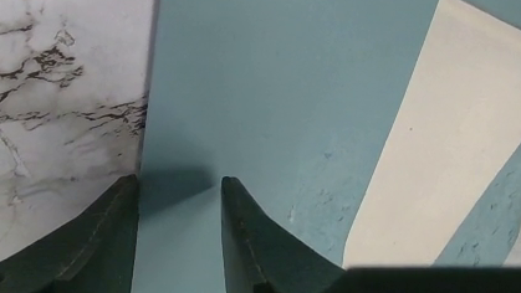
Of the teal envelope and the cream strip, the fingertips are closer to the teal envelope.
